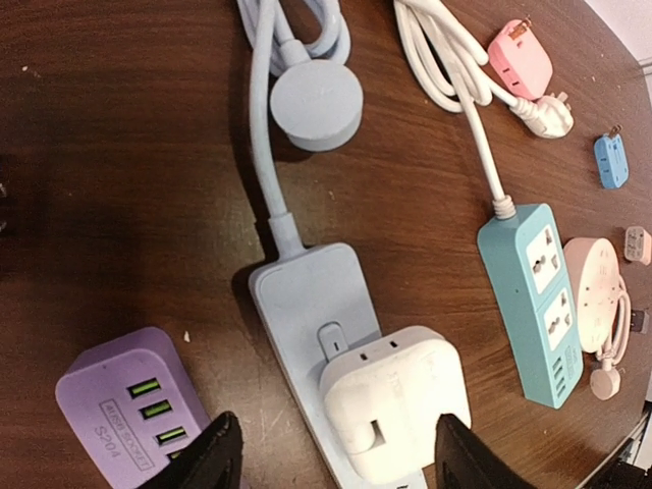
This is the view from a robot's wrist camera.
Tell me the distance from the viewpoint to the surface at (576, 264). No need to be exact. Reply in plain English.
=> That's 22 centimetres.
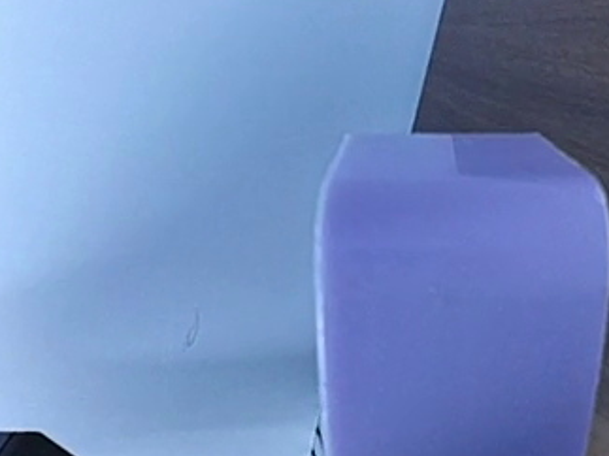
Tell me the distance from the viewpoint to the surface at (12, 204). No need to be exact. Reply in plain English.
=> That's 52 centimetres.
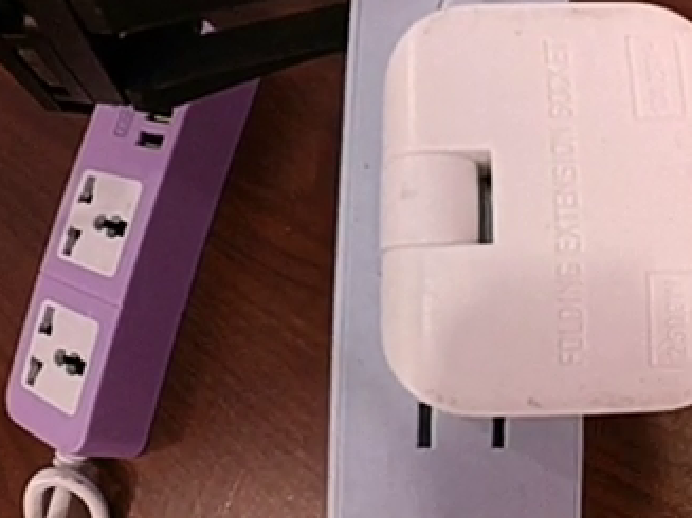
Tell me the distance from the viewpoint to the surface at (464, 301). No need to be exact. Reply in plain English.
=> That's 10 centimetres.
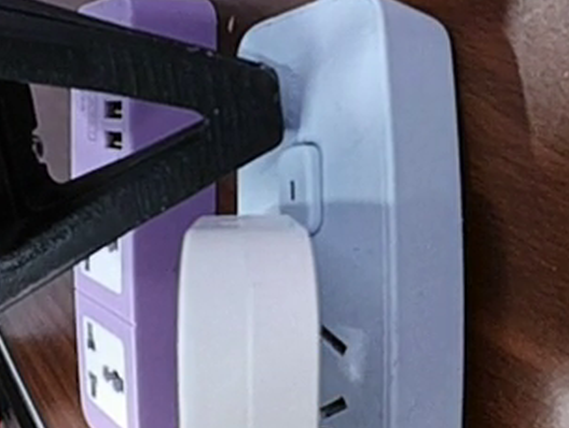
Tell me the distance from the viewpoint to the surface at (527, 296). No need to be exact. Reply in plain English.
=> That's 12 centimetres.
